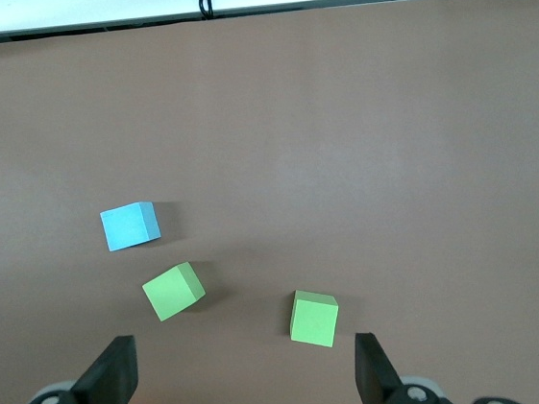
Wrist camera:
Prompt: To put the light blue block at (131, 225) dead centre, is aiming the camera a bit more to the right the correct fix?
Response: no

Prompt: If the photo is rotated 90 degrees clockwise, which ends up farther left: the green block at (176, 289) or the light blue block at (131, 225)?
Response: the green block

